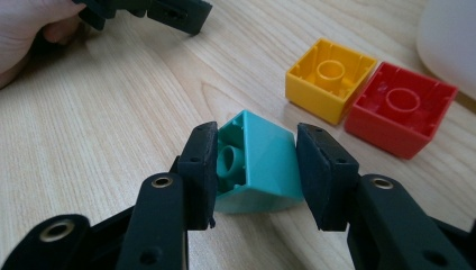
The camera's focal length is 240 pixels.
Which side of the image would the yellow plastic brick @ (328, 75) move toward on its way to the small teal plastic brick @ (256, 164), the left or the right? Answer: left
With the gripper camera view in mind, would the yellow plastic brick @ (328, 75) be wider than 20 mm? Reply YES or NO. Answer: YES
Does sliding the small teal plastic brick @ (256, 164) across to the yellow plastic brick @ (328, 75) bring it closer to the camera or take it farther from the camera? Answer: farther
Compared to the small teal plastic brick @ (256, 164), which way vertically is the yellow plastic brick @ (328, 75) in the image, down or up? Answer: up
